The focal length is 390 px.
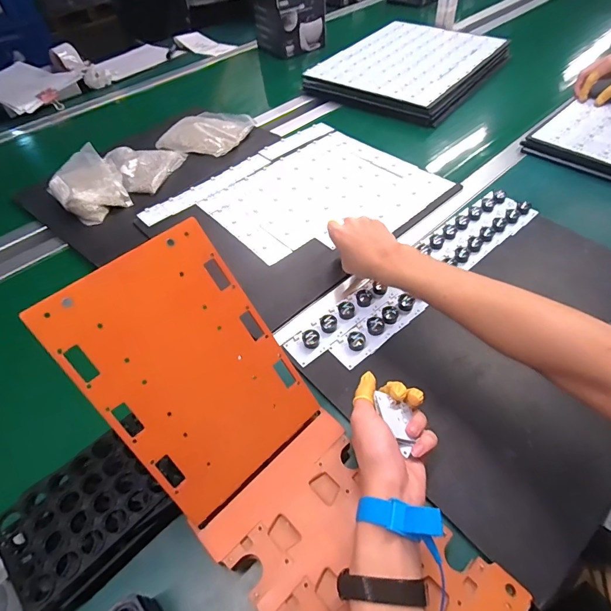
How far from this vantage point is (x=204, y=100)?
4.439ft

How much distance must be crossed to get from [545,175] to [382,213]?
1.045 ft

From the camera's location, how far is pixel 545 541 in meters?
0.380

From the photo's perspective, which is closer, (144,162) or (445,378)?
(445,378)

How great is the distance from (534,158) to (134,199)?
0.770 metres

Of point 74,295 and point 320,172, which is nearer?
point 74,295

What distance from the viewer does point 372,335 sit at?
0.517 meters

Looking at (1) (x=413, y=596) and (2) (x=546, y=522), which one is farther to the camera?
(2) (x=546, y=522)

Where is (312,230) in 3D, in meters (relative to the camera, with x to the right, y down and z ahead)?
(0.012, -0.126, 0.665)

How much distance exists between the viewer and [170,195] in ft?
2.429

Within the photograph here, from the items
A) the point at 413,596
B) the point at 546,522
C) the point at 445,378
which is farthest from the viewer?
the point at 445,378

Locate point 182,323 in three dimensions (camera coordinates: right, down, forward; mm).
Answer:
(-112, 17, 358)

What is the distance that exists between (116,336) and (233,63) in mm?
1319

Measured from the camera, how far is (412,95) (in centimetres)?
89.2

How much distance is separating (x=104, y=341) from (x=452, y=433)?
37.6cm

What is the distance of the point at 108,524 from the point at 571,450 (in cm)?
47.6

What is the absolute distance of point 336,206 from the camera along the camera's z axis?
703 millimetres

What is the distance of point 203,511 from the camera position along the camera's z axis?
1.159 ft

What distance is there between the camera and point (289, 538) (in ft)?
1.164

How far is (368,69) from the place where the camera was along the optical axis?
3.252ft

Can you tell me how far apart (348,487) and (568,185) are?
663 mm

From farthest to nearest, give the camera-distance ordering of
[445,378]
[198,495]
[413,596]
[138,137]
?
[138,137] → [445,378] → [198,495] → [413,596]

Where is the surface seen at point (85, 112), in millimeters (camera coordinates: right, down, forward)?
(-627, -549, 1116)
